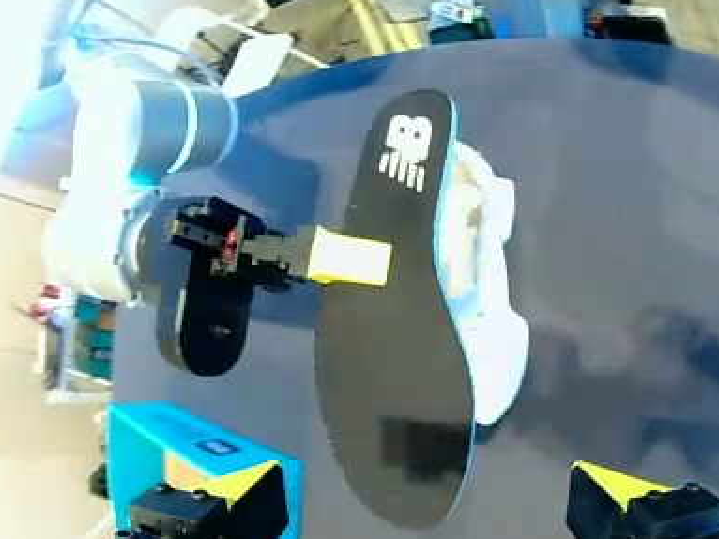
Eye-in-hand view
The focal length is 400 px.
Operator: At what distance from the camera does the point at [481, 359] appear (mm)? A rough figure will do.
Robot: The depth is 349 millimeters.
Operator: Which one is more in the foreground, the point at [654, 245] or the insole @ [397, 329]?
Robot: The nearer one is the insole @ [397, 329].
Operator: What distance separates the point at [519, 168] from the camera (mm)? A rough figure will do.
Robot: Roughly 440 millimeters from the viewpoint.
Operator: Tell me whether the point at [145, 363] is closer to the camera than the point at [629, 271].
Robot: nope
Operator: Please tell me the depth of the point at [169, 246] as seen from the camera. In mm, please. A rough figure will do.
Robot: About 239 millimeters from the camera.
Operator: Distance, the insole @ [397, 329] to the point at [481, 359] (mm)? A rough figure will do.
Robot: That's roughly 186 millimeters.
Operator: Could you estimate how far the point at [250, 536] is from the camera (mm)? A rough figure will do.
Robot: Around 79 millimeters.
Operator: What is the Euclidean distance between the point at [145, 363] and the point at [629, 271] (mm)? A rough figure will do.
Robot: Close to 889 millimeters.
